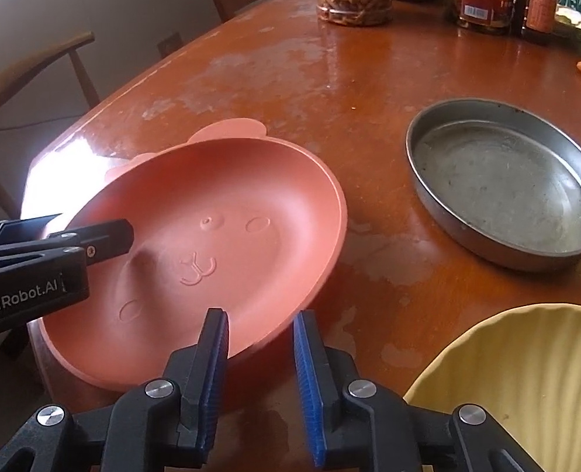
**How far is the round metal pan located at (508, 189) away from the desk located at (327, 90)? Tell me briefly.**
163 millimeters

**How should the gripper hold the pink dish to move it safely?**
Grip its rim firmly and keep it steady.

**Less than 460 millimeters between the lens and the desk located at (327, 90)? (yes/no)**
Yes

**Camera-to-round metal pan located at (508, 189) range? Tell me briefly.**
It's 192 millimeters away.

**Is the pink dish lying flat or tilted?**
Tilted.

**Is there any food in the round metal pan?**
No, the metal pan is empty.

